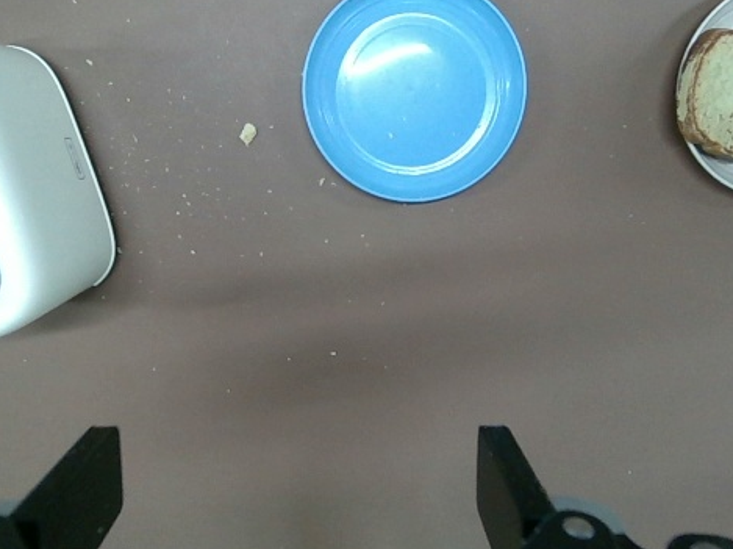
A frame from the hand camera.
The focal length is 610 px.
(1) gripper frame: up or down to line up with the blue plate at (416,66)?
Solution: It's up in the gripper's frame.
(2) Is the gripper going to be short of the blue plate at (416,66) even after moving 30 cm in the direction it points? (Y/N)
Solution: Y
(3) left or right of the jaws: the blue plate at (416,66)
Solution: Looks like right.
